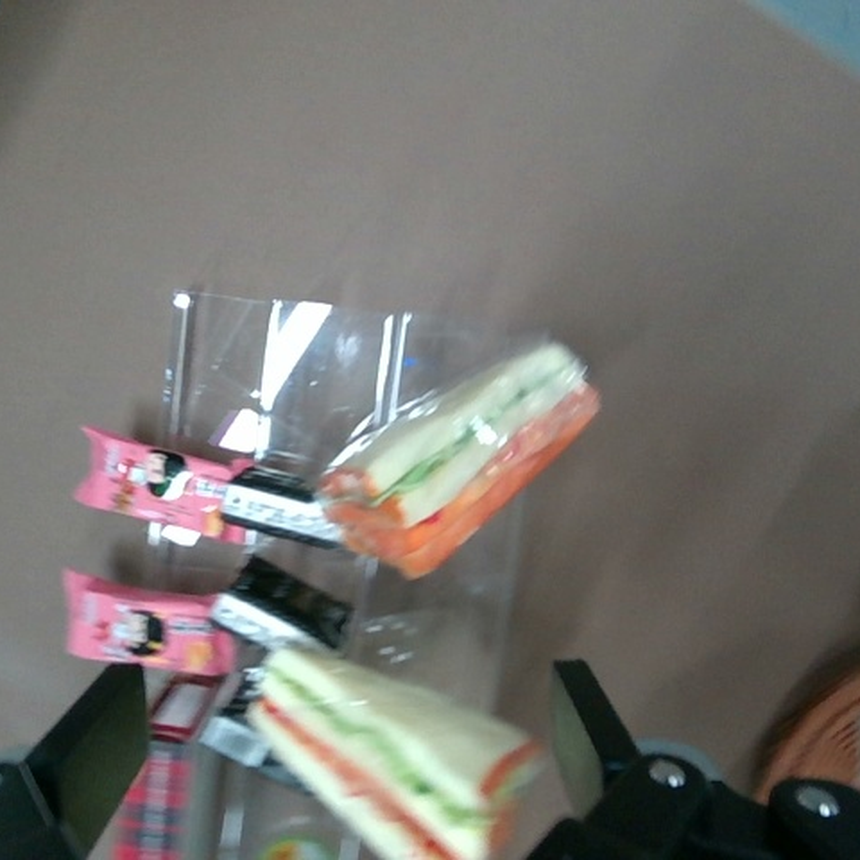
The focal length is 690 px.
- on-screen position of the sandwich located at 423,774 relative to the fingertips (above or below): Below.
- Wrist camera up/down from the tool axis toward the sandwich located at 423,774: Down.
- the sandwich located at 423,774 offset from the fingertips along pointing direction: 12.3 centimeters.
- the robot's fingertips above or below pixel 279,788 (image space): Above.
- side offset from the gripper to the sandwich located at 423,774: Right 2.0 centimeters.
